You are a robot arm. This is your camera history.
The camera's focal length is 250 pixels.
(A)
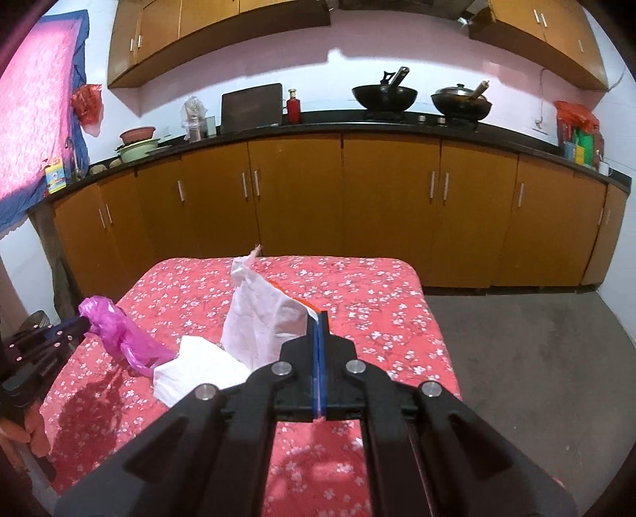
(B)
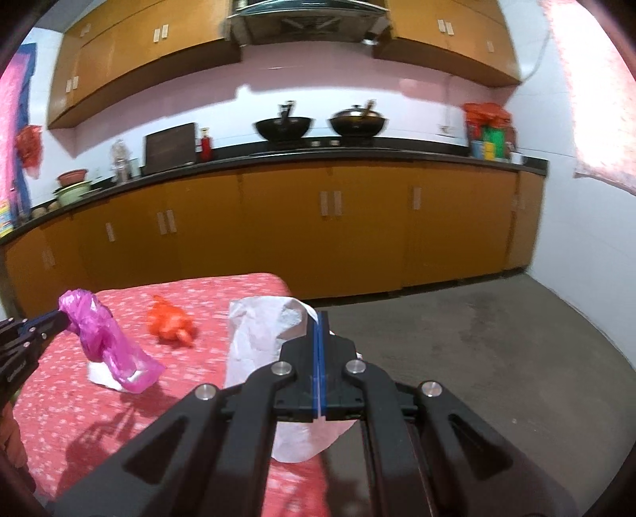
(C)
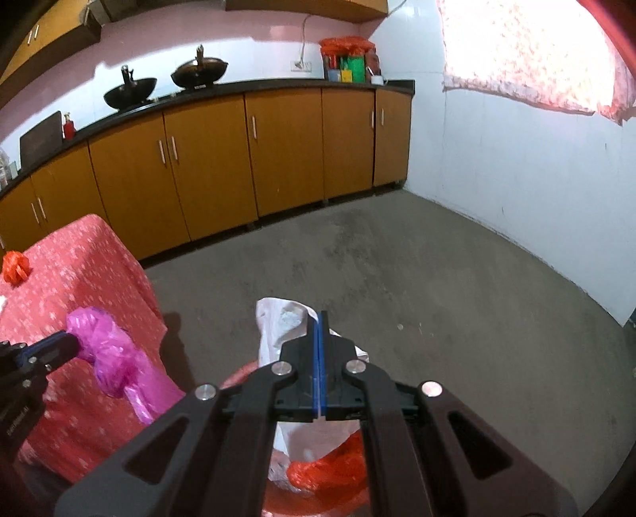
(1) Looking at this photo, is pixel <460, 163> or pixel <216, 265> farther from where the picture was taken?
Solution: Pixel <460, 163>.
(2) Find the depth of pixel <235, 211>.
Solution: 120.5 centimeters.
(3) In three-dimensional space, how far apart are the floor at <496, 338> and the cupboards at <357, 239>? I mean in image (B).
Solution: 86.1 centimeters.
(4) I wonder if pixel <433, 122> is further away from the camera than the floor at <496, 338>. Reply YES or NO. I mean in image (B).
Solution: YES.
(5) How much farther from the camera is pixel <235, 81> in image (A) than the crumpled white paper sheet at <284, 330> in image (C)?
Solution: 112.4 centimeters.
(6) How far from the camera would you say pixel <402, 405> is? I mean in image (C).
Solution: 6.4 centimeters.
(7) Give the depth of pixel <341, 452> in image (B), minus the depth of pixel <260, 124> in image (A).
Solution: -75.3 centimeters.
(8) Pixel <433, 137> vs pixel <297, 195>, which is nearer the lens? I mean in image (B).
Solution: Pixel <297, 195>.
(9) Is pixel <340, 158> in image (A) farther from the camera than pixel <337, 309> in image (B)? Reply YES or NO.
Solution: NO.
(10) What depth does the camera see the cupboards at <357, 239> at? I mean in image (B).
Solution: 113.8 centimeters.
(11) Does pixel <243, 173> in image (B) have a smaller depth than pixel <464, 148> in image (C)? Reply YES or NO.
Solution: YES.
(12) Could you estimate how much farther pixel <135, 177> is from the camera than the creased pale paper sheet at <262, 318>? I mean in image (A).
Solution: 92.2 centimeters.
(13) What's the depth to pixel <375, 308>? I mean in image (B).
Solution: 124.3 centimeters.
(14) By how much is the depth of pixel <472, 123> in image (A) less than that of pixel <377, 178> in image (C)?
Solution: 70.5 centimeters.
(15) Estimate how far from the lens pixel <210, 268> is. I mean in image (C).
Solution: 106.4 centimeters.
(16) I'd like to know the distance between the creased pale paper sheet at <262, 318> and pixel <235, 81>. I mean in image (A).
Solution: 172.8 centimeters.
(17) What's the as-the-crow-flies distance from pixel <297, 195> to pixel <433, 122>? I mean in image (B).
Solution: 126.3 centimeters.
